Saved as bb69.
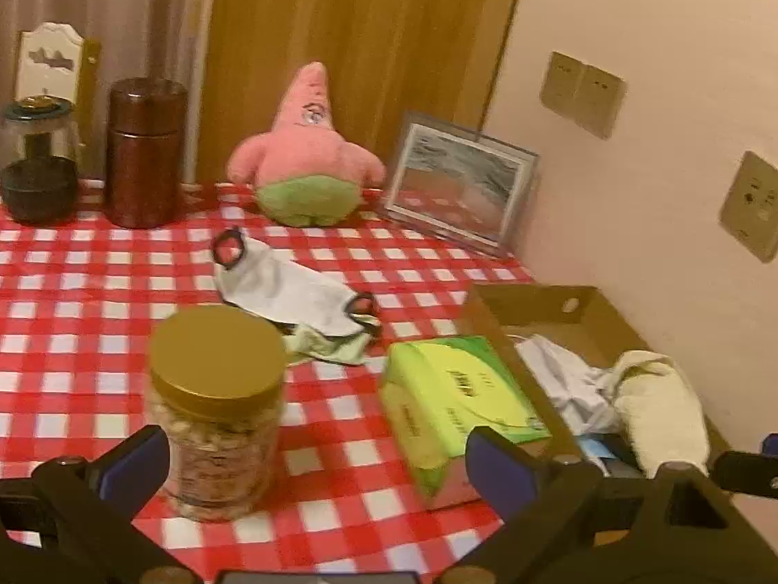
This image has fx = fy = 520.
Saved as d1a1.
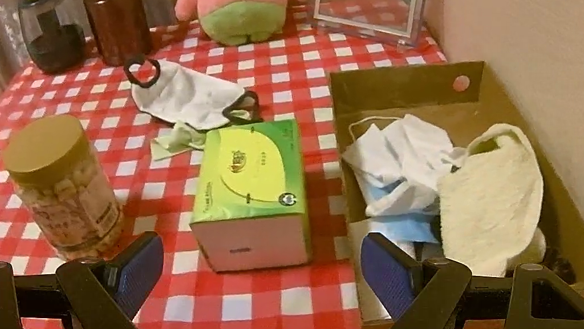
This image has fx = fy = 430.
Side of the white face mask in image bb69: left.
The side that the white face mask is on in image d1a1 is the left.
